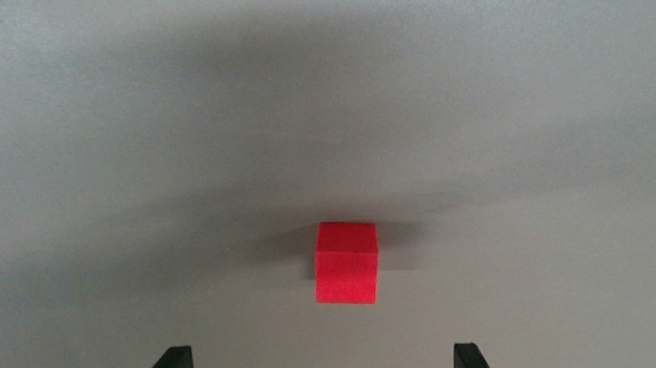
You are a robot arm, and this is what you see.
the red cube grasp width:
4 centimetres
